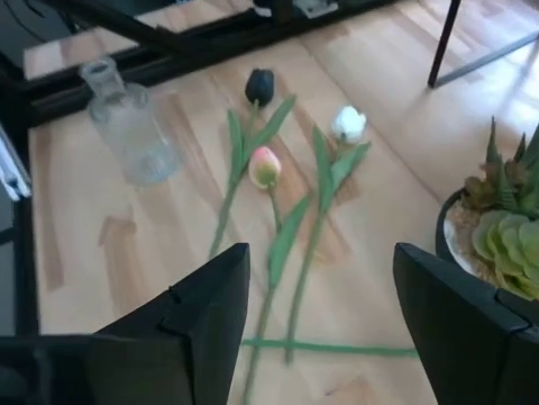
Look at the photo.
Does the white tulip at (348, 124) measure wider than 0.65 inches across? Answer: Yes
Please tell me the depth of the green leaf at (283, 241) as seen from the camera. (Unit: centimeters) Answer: 33.8 centimeters
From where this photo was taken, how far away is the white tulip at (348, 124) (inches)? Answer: 15.2 inches
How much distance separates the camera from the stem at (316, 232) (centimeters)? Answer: 34.4 centimeters
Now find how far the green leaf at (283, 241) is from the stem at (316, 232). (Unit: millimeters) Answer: 32 millimeters
